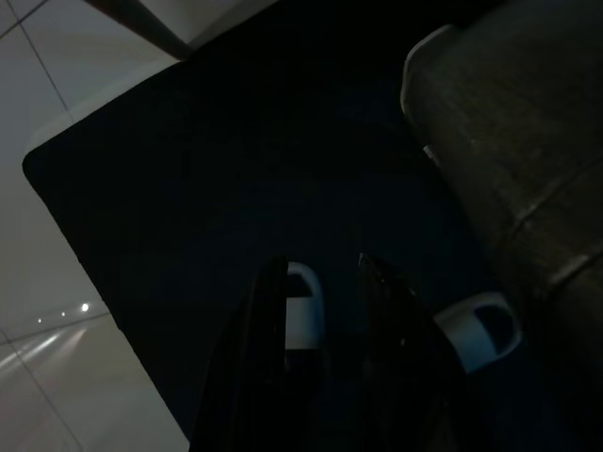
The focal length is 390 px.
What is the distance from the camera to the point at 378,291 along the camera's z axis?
0.301ft

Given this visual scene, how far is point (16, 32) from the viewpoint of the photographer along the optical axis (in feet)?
1.849

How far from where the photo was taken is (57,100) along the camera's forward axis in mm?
573

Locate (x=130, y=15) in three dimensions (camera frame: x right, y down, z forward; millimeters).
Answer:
(-148, -178, 324)

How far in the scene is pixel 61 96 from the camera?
57.0 cm

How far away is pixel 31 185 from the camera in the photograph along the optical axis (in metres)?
0.619

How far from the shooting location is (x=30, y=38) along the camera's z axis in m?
0.560

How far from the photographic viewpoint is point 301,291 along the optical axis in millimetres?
514

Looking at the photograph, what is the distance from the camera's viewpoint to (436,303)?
0.482 m

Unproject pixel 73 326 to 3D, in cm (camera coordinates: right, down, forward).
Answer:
(-41.5, 18.2, 68.4)

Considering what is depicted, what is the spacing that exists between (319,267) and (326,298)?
4.1 centimetres

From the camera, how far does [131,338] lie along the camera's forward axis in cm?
64.6

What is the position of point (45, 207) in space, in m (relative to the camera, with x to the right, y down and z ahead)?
(-0.424, -0.028, 0.625)
